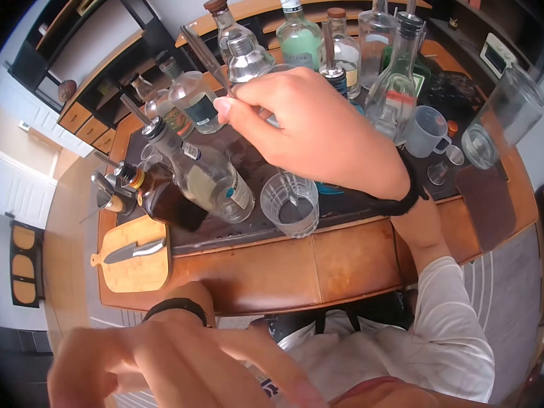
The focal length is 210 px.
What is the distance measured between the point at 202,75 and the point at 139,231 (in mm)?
392

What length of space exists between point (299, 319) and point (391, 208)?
1.546 feet

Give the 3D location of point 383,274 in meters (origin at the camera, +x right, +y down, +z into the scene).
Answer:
(0.190, 0.120, 0.307)

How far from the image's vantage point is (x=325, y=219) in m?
0.35

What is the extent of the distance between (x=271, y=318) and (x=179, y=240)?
37.8cm

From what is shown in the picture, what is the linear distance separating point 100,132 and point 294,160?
213.4 cm

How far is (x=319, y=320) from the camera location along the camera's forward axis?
0.47 metres

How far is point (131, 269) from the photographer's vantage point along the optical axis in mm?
417

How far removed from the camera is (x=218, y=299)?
36.4cm

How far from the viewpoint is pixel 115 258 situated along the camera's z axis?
444 millimetres

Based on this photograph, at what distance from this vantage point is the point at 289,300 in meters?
0.33

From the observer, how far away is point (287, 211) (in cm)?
37.5

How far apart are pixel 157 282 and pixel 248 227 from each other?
24.7cm

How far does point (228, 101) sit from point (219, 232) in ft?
1.03

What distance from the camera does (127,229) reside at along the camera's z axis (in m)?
0.46

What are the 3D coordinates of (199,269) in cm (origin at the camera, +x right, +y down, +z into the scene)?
(-14.6, 13.1, 38.8)

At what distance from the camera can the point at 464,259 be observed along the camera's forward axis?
0.832 feet

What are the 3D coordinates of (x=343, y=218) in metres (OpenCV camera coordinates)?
(0.124, 0.024, 0.349)
